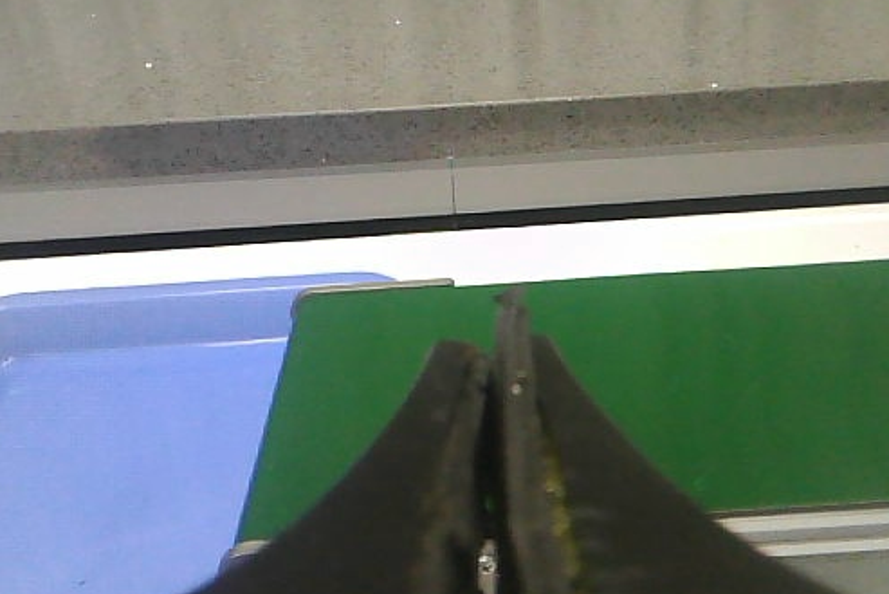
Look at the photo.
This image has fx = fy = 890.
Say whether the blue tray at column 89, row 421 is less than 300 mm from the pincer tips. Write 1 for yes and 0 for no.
0
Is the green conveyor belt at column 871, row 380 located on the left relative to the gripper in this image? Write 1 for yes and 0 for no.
0
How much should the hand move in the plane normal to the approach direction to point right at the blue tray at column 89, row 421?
left 199 mm, down 195 mm
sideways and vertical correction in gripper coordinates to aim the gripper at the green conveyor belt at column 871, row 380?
right 159 mm, down 126 mm
